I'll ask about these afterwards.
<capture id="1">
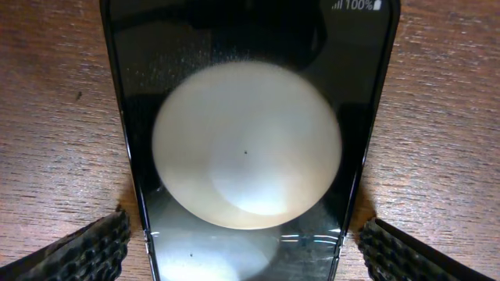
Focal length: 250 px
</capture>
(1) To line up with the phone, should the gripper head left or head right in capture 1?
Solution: Right.
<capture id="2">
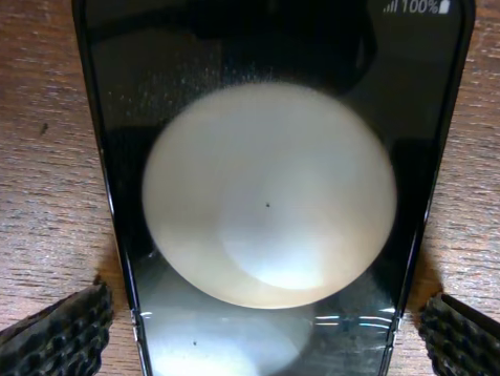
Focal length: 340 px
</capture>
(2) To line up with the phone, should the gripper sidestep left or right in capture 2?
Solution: Right.
